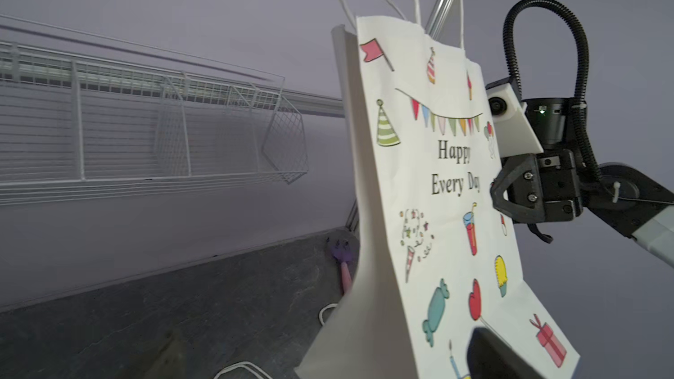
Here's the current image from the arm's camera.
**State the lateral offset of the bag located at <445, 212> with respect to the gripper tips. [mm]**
83 mm right

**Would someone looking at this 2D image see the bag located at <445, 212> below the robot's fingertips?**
No

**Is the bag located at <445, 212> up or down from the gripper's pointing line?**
Down

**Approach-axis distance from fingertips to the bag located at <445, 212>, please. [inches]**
About 4.2 in

